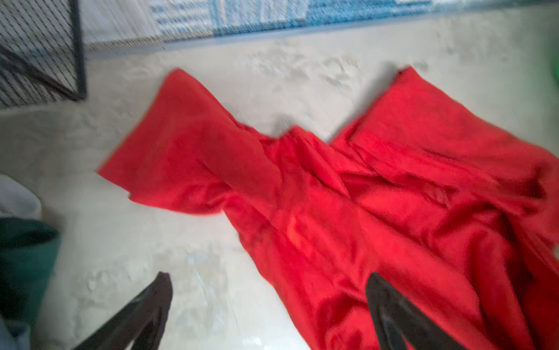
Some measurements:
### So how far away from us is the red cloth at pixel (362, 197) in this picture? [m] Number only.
0.223

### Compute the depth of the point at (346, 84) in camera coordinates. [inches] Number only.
10.1

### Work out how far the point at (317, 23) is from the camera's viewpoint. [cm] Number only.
28.6

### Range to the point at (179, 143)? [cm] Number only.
21.6

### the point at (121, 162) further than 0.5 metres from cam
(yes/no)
No.

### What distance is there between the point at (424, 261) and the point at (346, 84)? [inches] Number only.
8.5

